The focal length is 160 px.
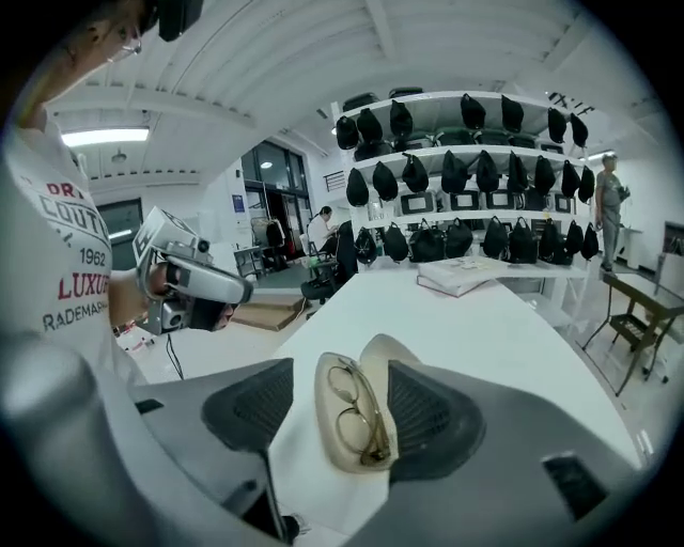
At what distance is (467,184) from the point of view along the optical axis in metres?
0.875

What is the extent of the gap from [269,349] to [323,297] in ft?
2.447

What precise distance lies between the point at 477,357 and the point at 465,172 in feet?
3.280

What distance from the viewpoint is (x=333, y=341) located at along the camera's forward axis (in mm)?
334

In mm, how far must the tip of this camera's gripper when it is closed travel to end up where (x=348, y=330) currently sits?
269

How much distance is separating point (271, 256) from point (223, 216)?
1.506 m

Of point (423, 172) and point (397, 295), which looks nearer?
point (397, 295)

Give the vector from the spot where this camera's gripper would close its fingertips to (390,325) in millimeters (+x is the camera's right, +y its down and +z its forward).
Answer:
(119, 57, 251)

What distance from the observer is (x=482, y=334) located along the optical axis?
25.3 cm

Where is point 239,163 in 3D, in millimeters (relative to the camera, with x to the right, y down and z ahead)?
(-2522, -2812, 3099)

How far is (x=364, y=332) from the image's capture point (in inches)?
13.72

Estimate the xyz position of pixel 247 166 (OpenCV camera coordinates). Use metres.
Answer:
(-2.639, -3.114, 3.585)

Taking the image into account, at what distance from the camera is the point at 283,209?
480.2cm

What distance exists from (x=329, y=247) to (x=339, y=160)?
493.8 centimetres

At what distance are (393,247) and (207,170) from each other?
135.32 inches

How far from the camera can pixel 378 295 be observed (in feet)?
1.728

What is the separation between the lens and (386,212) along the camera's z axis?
1.059 meters

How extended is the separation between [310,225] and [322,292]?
1.315m

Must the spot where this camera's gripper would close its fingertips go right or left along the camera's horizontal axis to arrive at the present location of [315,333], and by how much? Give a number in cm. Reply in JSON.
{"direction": "left", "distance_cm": 5.6}

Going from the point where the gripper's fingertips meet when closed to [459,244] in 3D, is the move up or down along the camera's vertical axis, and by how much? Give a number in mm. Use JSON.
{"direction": "up", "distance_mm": 254}

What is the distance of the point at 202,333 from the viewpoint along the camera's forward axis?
1.750 metres

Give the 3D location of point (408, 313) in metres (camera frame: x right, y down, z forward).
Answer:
(0.170, 0.092, 0.392)

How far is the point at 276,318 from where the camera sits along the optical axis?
185.0cm

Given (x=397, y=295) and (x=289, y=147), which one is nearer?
(x=397, y=295)

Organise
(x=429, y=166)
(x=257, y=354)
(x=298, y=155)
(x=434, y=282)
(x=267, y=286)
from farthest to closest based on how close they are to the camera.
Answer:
(x=298, y=155)
(x=267, y=286)
(x=257, y=354)
(x=429, y=166)
(x=434, y=282)

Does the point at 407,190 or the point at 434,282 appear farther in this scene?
the point at 407,190

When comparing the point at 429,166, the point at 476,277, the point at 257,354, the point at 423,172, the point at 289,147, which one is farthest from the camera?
the point at 289,147
